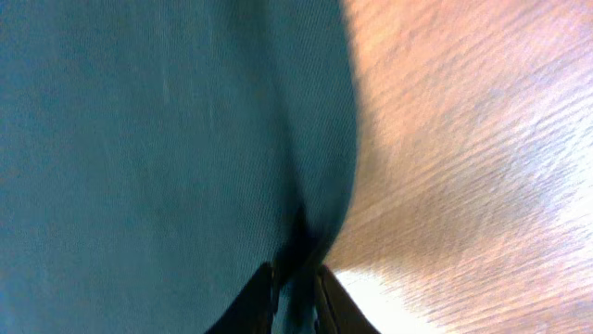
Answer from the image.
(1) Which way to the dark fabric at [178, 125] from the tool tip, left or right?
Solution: Left
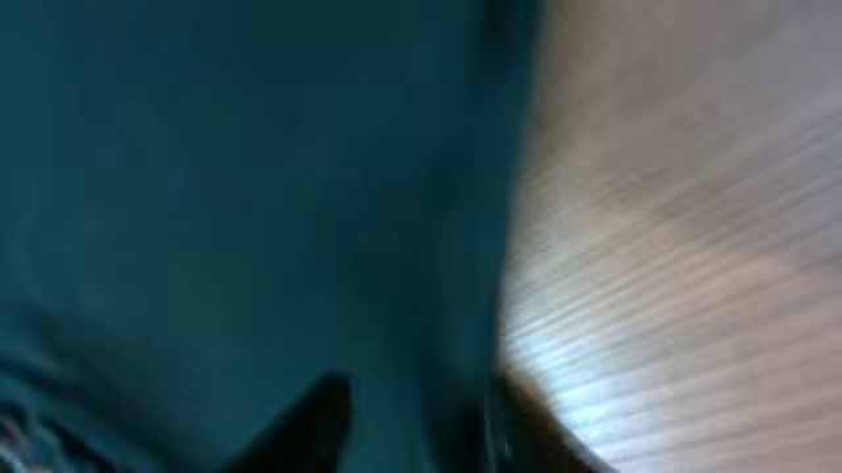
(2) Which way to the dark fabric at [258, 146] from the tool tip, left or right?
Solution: Left
